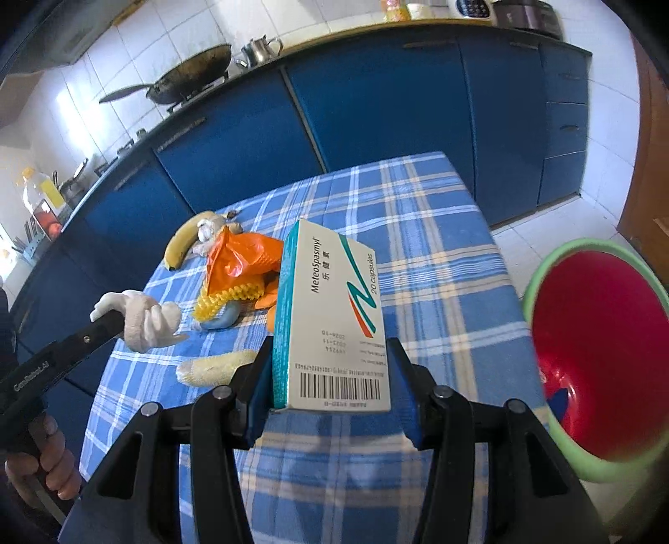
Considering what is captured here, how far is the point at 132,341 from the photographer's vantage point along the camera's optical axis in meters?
0.139

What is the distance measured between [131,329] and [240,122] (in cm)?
54.4

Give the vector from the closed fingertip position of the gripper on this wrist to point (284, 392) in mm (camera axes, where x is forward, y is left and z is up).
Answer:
(-51, 17, -2)

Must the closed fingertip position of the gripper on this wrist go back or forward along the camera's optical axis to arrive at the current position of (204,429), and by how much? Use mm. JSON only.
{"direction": "back", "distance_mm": 73}

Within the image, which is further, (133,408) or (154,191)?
(154,191)

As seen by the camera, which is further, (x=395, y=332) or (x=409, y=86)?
(x=409, y=86)

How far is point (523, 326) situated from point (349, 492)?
0.166 meters

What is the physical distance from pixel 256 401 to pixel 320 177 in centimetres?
39.7

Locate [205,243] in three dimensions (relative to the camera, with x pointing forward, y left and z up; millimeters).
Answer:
(366, 199, 53)

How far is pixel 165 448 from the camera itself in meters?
0.051

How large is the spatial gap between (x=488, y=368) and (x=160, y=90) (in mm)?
928

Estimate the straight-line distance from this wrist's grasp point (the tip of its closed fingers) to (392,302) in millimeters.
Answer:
92

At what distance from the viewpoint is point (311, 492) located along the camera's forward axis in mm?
125

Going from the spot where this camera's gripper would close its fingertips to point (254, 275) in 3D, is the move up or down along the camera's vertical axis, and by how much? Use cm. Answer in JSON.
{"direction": "up", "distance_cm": 3.8}

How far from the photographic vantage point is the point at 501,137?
604 mm

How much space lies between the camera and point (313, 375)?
0.279 feet

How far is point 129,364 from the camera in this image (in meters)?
0.268

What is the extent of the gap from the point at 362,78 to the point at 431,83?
18.8cm

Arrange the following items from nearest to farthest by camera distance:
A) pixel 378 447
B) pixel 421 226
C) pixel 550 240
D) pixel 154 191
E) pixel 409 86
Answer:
pixel 378 447 < pixel 421 226 < pixel 409 86 < pixel 154 191 < pixel 550 240

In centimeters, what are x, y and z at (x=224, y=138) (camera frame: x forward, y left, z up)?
(51.5, 26.2, 33.5)

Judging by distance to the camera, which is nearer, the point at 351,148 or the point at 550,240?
the point at 351,148

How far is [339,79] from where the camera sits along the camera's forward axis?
1.523ft

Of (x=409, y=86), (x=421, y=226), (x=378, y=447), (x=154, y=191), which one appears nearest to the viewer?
(x=378, y=447)

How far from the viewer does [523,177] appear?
2.354 ft

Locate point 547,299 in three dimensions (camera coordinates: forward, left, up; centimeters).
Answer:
(21.1, -24.0, -2.5)

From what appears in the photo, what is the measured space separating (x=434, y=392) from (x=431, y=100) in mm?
705

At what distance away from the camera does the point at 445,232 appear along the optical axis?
0.236 meters
